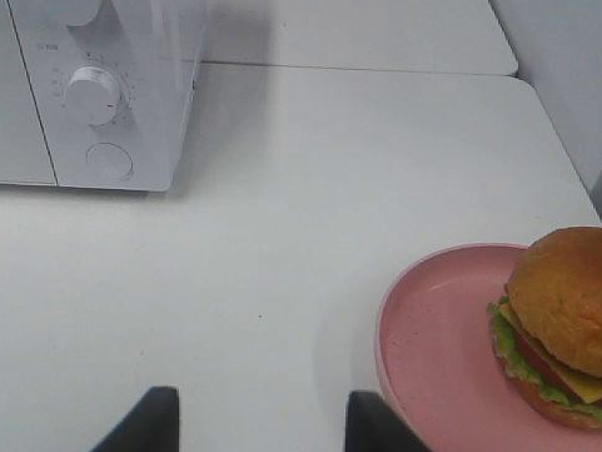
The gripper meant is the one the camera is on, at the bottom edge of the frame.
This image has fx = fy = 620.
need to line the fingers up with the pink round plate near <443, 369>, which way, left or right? I'd say right.
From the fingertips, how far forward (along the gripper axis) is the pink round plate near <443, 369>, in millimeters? 255 mm in the pointing direction.
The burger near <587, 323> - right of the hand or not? yes
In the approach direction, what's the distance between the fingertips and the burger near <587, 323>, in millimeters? The burger near <587, 323>: 190 mm.
